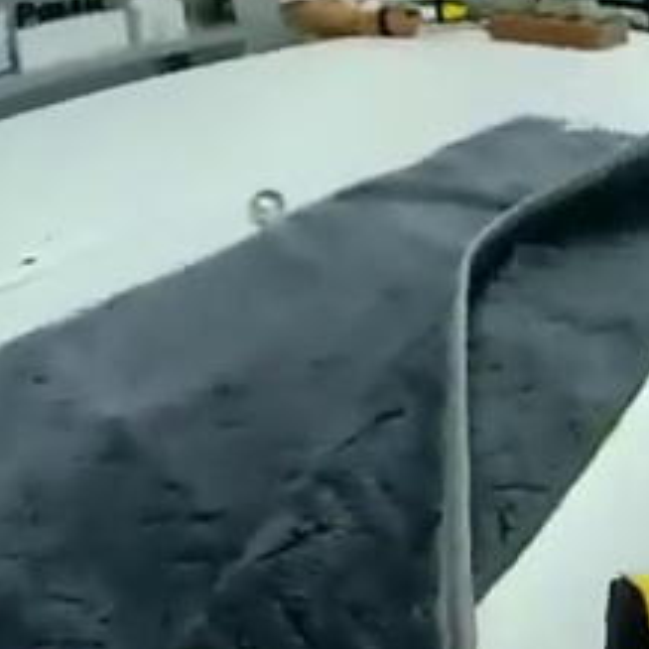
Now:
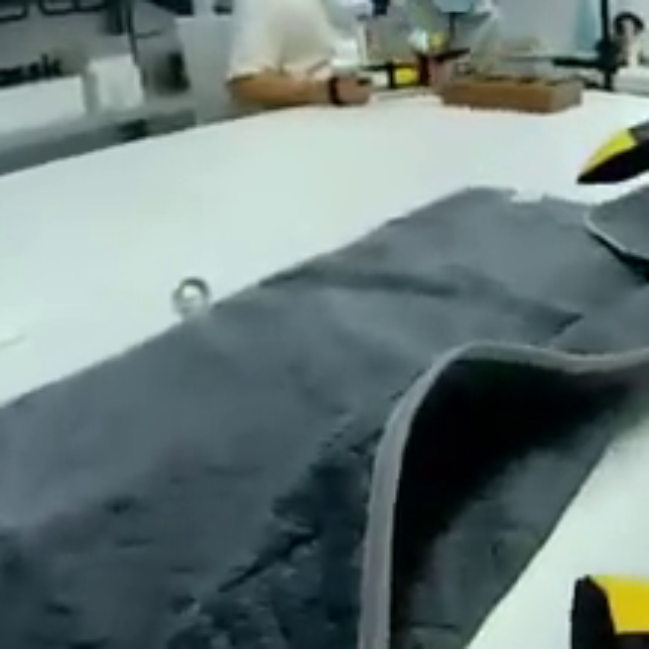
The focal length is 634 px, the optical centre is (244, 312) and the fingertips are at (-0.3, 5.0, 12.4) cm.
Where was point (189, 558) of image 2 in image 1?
[292, 436]
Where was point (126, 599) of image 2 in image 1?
[237, 474]
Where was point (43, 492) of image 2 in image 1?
[145, 382]
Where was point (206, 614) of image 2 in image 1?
[313, 478]
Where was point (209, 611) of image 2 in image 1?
[316, 475]
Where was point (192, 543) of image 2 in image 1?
[293, 423]
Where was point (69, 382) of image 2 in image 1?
[161, 283]
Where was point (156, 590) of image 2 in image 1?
[265, 465]
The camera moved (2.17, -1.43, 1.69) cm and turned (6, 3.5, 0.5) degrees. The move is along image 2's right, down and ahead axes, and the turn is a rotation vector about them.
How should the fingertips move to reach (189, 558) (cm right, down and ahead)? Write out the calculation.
Same point in image 1: (292, 436)
Lens distortion: too large to triangulate
Estimated depth ≈ 18.9 cm
Right of the camera ≈ -1.8 cm
Down from the camera ≈ 7.8 cm
From the fingertips = (right, down, depth) − fingertips = (-1.8, 7.8, 18.9) − (-0.3, 5.0, 12.4) = (-1.5, 2.8, 6.5) cm
Between the fingers? no
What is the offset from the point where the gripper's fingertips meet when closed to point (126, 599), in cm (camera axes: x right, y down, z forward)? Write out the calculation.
Same point in image 1: (237, 474)
Lens distortion: too large to triangulate
Estimated depth ≈ 17.4 cm
Right of the camera ≈ -3.6 cm
Down from the camera ≈ 8.6 cm
From the fingertips = (right, down, depth) − fingertips = (-3.6, 8.6, 17.4) − (-0.3, 5.0, 12.4) = (-3.3, 3.6, 5.0) cm
Between the fingers? no
